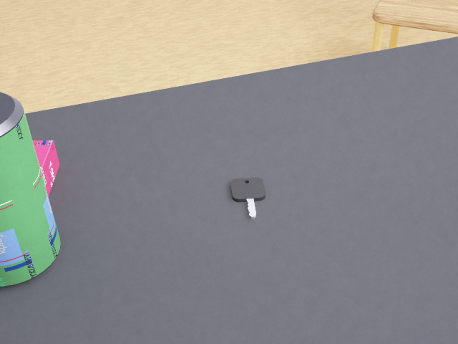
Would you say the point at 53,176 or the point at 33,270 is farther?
the point at 53,176

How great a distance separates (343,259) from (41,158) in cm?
25.5

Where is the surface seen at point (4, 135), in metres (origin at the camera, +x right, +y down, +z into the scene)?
(-0.132, -0.022, 0.339)

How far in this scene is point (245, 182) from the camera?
0.484m

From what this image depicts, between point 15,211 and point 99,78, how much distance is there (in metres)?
2.235

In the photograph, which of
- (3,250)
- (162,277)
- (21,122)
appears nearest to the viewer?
(21,122)

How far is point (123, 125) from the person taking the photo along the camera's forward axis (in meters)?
0.563

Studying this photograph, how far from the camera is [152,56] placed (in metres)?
2.678

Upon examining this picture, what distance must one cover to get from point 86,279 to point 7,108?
130 millimetres

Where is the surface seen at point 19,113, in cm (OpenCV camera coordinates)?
(-12.8, -3.6, 35.3)

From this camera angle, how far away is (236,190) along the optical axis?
1.549 ft

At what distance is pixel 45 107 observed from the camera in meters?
2.331

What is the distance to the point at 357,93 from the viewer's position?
601 mm

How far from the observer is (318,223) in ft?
1.452

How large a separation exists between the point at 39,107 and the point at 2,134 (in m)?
2.102

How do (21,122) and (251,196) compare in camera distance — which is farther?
(251,196)

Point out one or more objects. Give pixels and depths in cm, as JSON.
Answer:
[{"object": "key", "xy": [248, 192], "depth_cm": 47.0}]

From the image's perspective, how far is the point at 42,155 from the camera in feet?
1.566
